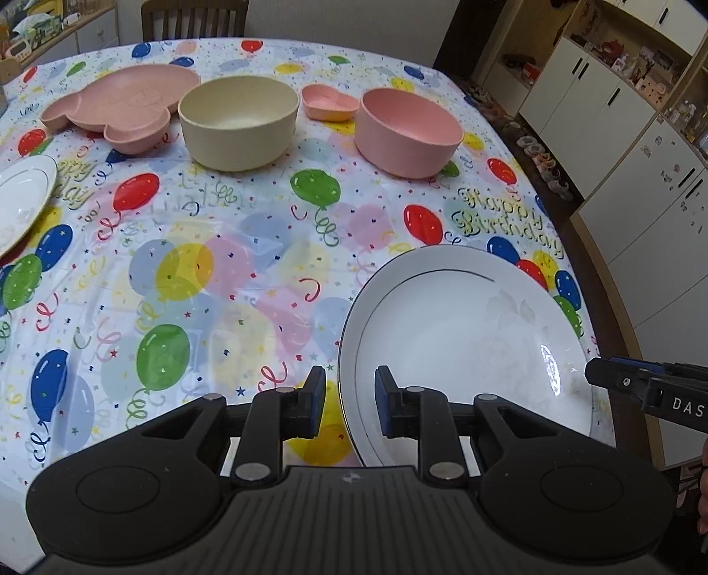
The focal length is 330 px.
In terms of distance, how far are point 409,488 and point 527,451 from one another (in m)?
0.029

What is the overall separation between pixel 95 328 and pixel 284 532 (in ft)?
0.702

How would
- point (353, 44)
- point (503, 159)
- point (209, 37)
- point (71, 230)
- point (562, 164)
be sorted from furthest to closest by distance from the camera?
point (562, 164) → point (353, 44) → point (209, 37) → point (503, 159) → point (71, 230)

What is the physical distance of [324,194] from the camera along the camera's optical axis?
28.3 centimetres

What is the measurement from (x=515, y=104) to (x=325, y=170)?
2688mm

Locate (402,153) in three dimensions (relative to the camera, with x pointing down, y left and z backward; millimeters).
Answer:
(-131, -49, -286)

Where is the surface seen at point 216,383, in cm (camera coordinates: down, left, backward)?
(5.4, 8.1, -18.6)

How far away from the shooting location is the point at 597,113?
1381 millimetres

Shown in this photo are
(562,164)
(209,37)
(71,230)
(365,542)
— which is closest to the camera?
(365,542)

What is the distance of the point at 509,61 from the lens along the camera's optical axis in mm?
2098

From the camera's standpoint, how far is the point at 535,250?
319 mm

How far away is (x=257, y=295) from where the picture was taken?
0.221 metres

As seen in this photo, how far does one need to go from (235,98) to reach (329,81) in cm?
18.8

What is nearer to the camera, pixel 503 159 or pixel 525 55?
pixel 503 159

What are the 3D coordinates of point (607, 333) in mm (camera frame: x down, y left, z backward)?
(203, -1352, -1348)

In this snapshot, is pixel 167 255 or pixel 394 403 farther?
pixel 167 255

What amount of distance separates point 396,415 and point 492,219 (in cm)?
28.9

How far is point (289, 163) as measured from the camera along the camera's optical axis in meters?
0.295

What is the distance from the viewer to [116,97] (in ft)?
0.994

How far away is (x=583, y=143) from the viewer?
1.555 metres

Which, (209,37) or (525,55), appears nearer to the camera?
(209,37)

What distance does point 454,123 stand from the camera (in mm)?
313

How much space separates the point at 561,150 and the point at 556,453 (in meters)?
2.425
